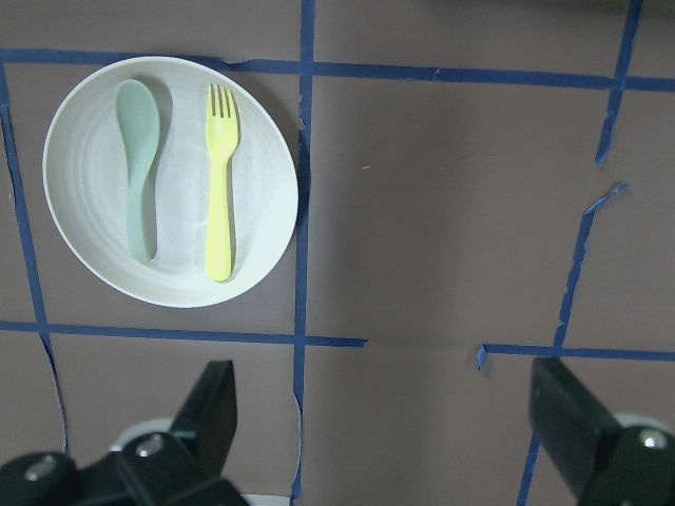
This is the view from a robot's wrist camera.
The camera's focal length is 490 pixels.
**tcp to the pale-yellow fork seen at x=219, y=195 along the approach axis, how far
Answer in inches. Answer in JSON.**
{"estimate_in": 9.9}

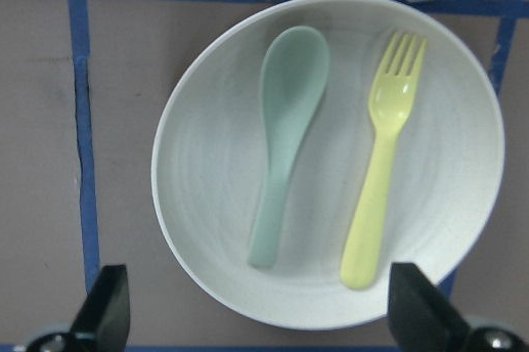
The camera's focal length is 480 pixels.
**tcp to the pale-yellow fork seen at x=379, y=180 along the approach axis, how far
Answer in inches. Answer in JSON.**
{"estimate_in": 5.2}

